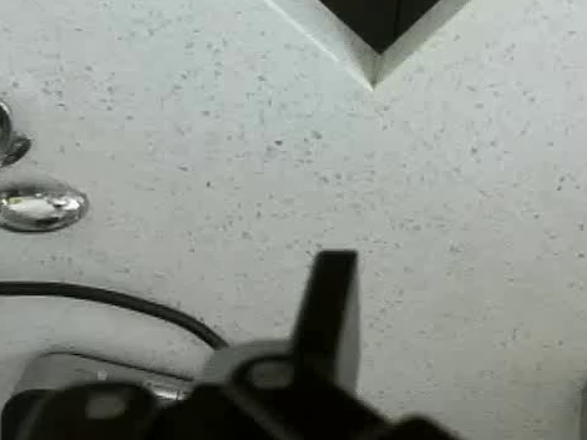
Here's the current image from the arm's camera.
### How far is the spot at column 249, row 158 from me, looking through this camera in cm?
~44.1 centimeters

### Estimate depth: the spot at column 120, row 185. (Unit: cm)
~46.5 centimeters

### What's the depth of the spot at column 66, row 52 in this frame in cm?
~42.3 centimeters

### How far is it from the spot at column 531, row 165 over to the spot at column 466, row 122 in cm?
~3.8 centimeters

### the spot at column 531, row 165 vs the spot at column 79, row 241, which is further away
the spot at column 79, row 241

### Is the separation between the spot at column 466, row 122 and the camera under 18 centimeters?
nope

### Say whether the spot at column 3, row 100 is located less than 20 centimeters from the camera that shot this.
nope

